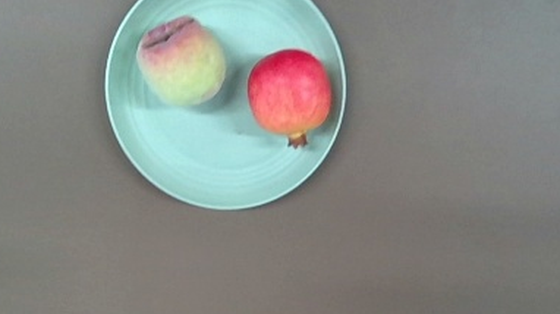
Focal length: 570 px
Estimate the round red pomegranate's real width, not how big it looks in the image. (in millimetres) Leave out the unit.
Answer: 79
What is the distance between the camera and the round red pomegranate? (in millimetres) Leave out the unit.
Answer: 484
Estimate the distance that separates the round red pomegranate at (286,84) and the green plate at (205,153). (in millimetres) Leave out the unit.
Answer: 124
